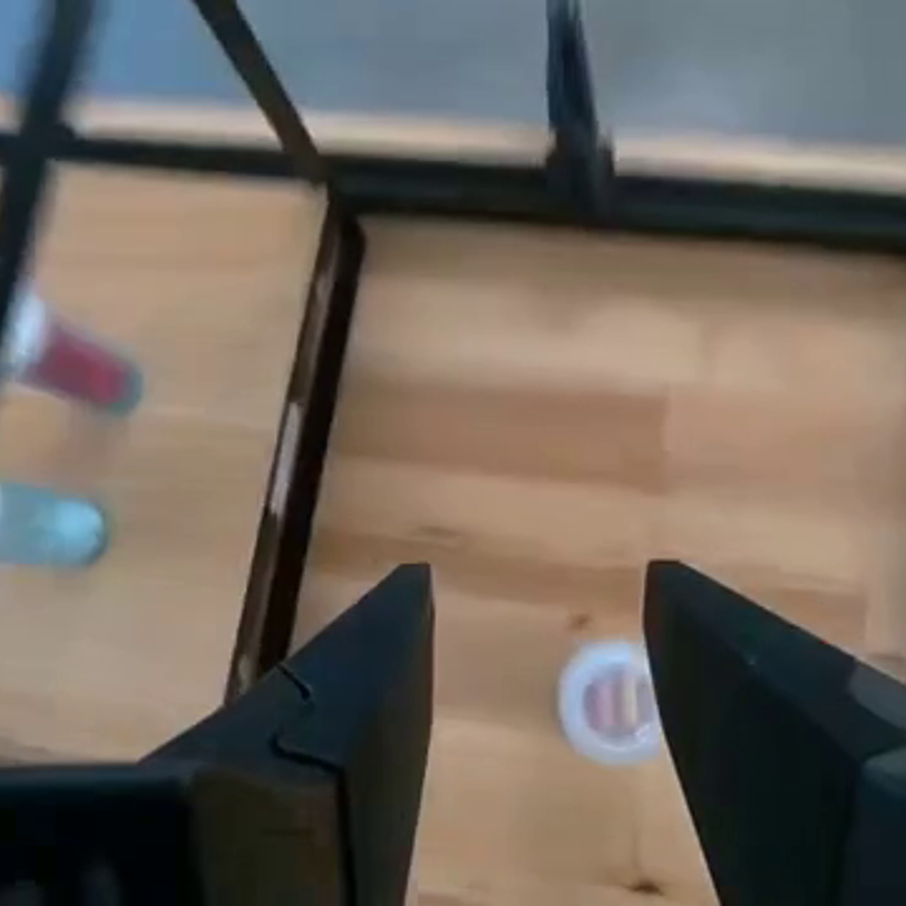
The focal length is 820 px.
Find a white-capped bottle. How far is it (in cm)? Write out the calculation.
Pixel: (610, 700)
Edge pixels: (596, 643), (616, 764)
Size in pixels = √((616 - 596)² + (764 - 643)²) = 123 px
True size ≈ 4.2 cm
Depth = focal length · true size / size in pixels = 820 · 4.2 / 123 = 28.0 cm
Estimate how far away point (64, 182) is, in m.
0.299
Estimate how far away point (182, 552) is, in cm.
26.7
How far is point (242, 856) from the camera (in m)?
0.040
